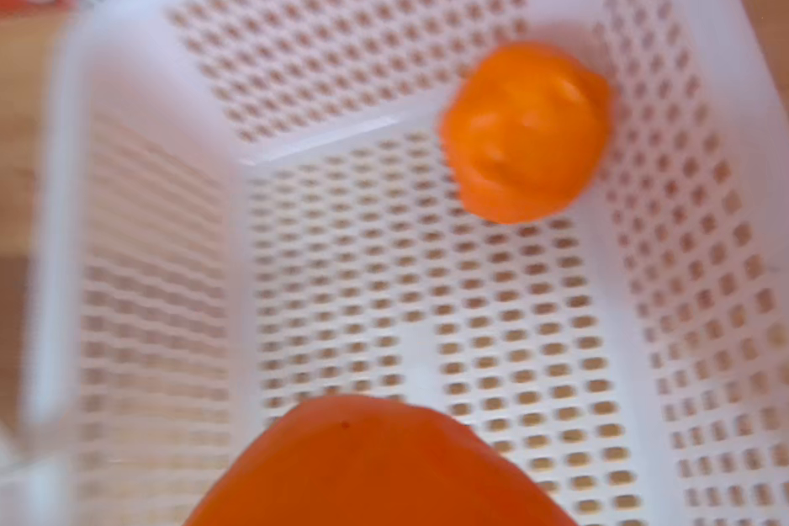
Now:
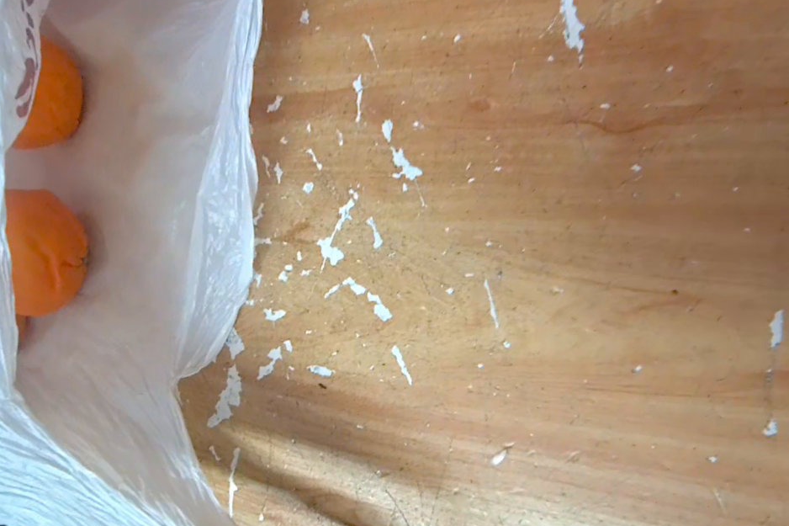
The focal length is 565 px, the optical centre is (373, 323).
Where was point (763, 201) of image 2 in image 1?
out of view
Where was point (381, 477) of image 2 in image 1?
out of view
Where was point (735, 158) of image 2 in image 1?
out of view
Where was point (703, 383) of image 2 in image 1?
out of view
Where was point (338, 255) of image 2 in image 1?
out of view
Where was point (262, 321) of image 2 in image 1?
out of view
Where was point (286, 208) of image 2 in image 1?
out of view
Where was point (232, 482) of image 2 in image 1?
out of view
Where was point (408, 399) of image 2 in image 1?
out of view
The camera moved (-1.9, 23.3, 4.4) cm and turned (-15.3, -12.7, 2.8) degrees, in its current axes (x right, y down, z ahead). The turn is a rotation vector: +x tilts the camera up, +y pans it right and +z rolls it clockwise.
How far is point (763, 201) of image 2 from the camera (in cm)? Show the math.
Match in image 1: out of view, so can't triangulate
Estimated depth ≈ 20.5 cm
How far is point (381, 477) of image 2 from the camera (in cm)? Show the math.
Match in image 1: out of view, so can't triangulate
Estimated depth ≈ 27.8 cm
